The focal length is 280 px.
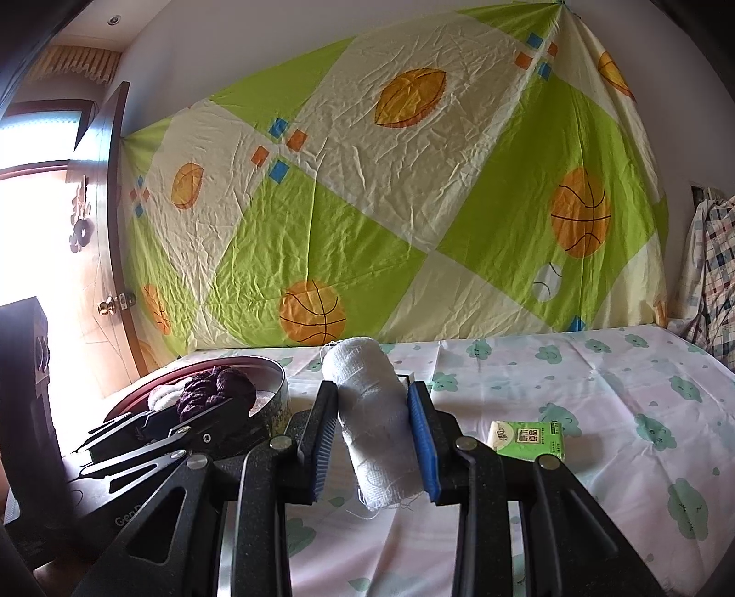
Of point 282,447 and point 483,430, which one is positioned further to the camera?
point 483,430

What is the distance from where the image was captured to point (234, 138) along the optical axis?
1.576 ft

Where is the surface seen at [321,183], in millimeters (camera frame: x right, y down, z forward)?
(-89, -240, 466)

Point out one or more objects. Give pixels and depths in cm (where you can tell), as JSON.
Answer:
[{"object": "cloud-patterned cloth", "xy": [597, 414], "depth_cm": 21.4}, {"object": "wooden door", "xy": [115, 275]}]

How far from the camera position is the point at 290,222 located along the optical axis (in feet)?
1.644

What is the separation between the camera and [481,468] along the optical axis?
0.209 ft

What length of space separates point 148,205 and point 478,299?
916mm

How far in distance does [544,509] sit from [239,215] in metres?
0.632

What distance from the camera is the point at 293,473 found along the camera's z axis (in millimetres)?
68

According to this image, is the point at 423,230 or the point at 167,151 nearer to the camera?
the point at 423,230

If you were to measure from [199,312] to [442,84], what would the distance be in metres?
0.752

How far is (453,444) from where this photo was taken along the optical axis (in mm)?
77

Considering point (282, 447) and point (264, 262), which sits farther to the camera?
point (264, 262)

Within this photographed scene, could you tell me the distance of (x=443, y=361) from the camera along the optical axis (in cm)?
43.0

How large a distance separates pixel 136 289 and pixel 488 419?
103.3 centimetres

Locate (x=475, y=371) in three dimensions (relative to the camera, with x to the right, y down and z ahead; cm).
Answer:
(14.9, 7.9, 37.7)

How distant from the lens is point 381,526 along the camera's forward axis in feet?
0.542

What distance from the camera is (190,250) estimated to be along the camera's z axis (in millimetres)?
587
